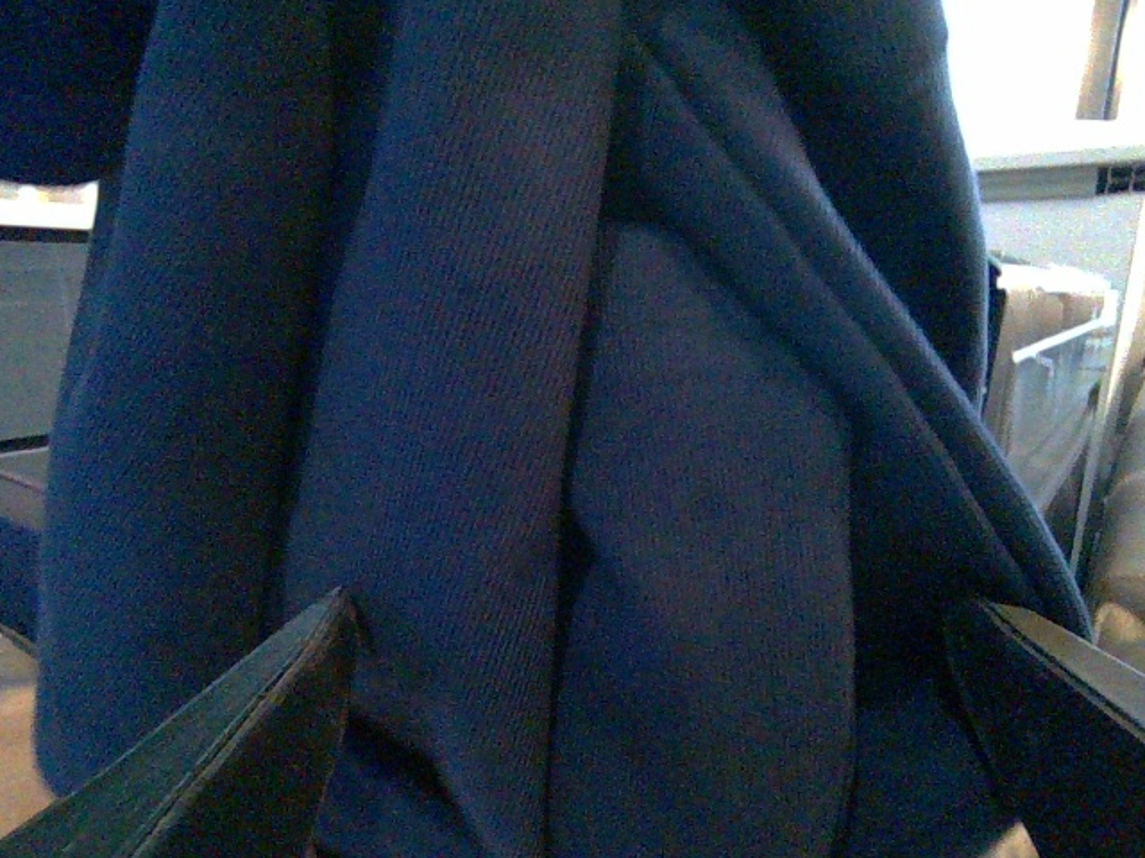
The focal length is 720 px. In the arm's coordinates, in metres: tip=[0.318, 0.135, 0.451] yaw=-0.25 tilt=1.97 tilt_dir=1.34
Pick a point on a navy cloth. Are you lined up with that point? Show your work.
Navy cloth: pixel (535, 358)
Where the gripper would land if lowered straight down: (629, 597)
Gap right in the picture ≈ -0.015 m
Gap up in the picture ≈ -0.010 m, ignoring height (the point only appears above the landing spot because of the viewpoint)
Picture right, in the arm's axes = (cos(yaw), sin(yaw)) = (cos(-0.25), sin(-0.25)) = (0.969, -0.247)
Picture up, in the arm's axes = (-sin(yaw), cos(yaw)) = (0.247, 0.969)
Move = gap right * picture right + gap up * picture up = -0.015 * (0.969, -0.247) + (-0.010) * (0.247, 0.969) = (-0.017, -0.006) m
Target = tip + move = (0.318, 0.135) + (-0.017, -0.006) = (0.301, 0.129) m
Length of the move = sqrt((-0.017)^2 + (-0.006)^2) = 0.018 m
Lined up (within 0.02 m)? 0.018 < 0.02, so yes
